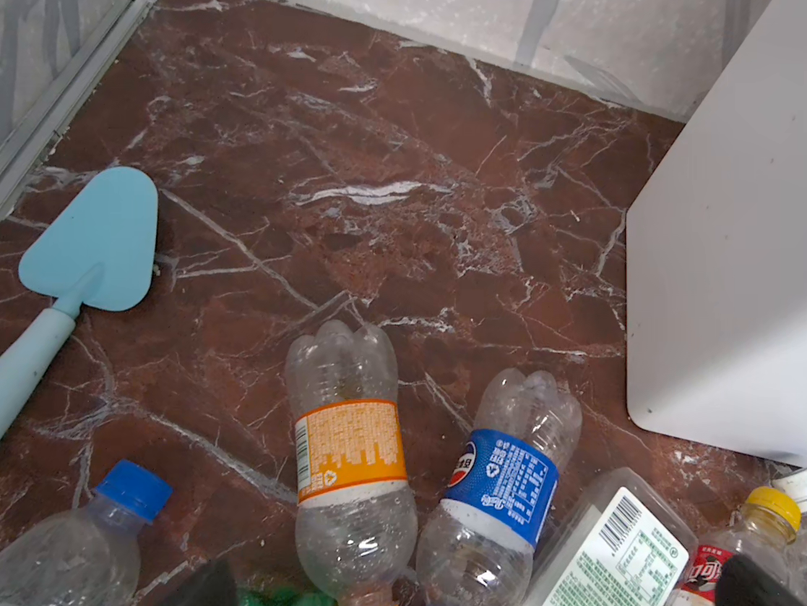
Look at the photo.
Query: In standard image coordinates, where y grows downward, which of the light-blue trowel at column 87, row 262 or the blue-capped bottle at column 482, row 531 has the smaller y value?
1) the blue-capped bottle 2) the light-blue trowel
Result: 2
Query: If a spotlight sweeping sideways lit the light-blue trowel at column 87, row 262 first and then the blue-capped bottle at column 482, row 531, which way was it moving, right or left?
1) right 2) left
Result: 1
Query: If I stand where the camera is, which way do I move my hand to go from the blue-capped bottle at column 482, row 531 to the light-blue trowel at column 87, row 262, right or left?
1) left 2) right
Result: 1
